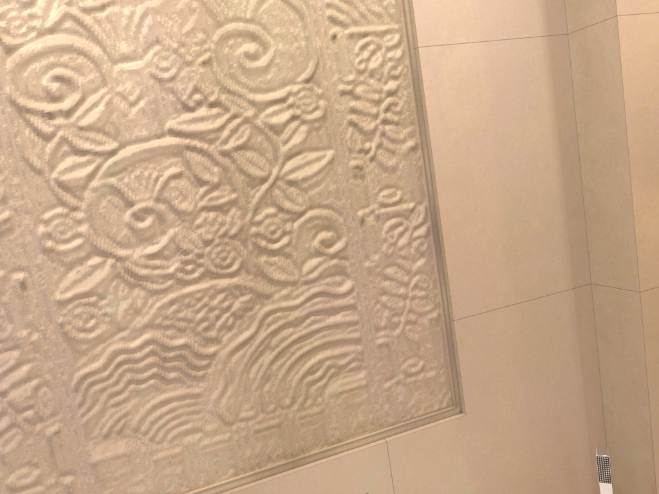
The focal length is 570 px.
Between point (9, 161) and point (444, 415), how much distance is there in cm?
110

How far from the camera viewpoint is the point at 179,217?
1161 mm

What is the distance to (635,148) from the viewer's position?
133cm

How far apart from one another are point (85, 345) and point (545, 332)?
1089 millimetres

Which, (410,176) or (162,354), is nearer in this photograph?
(162,354)

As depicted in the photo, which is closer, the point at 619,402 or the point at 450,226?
the point at 450,226

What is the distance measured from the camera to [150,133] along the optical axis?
1129 millimetres

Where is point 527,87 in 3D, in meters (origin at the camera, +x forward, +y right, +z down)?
(1.39, 0.48, -0.39)

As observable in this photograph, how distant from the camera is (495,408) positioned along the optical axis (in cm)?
143

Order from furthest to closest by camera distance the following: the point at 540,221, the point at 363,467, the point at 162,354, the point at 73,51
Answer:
the point at 540,221, the point at 363,467, the point at 162,354, the point at 73,51

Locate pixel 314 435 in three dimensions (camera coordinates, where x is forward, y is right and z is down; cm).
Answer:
(130, -3, 43)

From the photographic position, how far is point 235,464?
124 centimetres

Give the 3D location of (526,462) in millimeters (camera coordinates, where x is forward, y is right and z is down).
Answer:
(1475, 508, 558)

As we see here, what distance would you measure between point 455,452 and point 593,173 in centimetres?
77

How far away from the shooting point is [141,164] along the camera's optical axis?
113 cm

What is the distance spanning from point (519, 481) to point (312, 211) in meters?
0.89

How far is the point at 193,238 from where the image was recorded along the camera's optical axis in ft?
3.85

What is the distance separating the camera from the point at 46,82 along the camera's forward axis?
3.48 feet

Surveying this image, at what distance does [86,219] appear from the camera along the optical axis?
110 centimetres

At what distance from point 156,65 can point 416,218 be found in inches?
25.8

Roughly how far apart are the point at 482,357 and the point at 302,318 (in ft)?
1.55

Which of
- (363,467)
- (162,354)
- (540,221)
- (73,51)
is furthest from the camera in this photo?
(540,221)

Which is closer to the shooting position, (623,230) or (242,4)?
(242,4)
